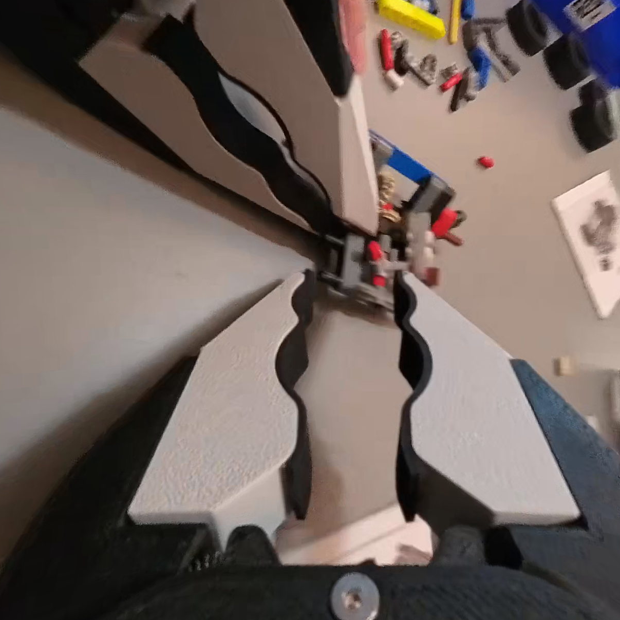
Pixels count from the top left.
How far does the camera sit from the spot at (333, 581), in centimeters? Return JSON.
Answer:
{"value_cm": 5.1}
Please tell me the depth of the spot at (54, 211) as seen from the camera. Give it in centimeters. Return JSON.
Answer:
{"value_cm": 12.7}
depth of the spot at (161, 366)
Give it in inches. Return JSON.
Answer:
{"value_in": 5.2}
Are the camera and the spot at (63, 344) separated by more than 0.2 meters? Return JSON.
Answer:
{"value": false}
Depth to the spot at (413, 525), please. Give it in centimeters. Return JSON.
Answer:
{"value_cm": 16.5}
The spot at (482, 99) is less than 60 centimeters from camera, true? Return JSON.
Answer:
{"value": true}
